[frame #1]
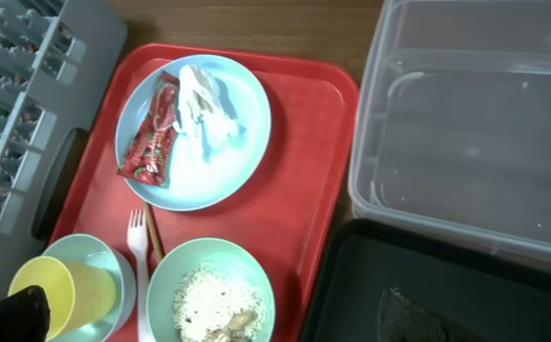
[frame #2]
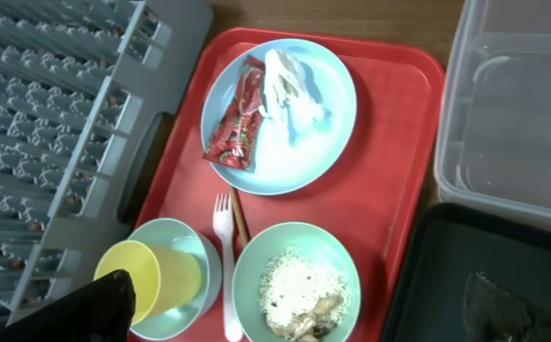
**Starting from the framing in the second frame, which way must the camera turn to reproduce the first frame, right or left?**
Right.

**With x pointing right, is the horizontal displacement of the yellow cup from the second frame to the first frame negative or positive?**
Negative.

